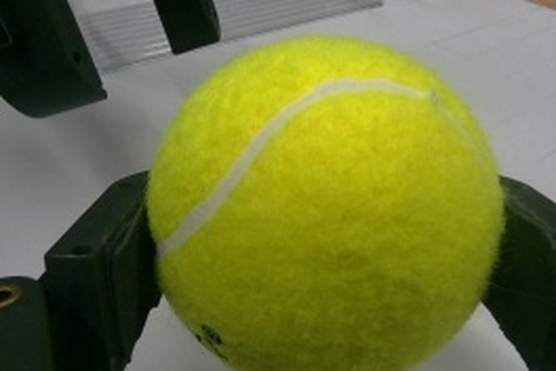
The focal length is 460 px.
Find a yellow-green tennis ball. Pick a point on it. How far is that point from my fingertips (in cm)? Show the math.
Where the fingertips would meet: pixel (313, 216), depth ≈ 11.2 cm
Yellow-green tennis ball: pixel (325, 211), depth ≈ 5.1 cm
Forward = object depth - fingertip depth = 5.1 - 11.2 = -6.1 cm
Right of the fingertips ≈ -0.4 cm
Down from the fingertips ≈ -0.4 cm
Total distance = sqrt(forward^2 + right^2 + down^2) = sqrt((-6.1)^2 + (-0.4)^2 + (-0.4)^2) = 6.1 cm
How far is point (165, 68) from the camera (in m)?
0.277
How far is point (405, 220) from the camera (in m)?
0.052
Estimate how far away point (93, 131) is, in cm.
22.4
